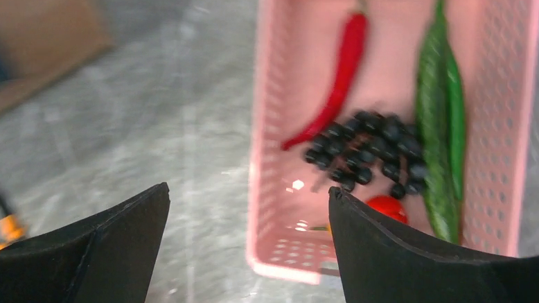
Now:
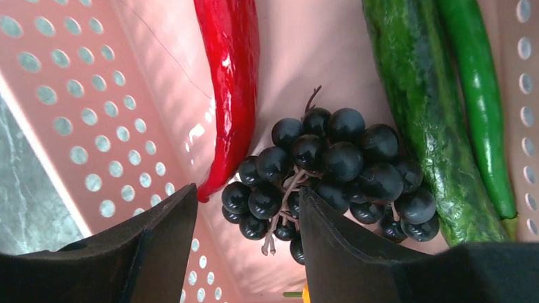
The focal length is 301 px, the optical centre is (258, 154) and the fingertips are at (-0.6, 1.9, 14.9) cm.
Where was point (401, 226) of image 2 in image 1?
[403, 186]
